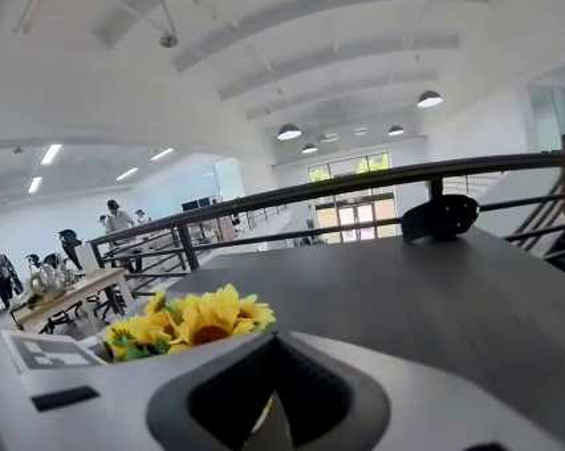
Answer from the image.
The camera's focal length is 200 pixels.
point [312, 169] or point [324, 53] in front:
Point [324, 53]
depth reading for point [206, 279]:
0.71m
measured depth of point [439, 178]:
0.72m
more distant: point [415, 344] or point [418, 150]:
Point [418, 150]
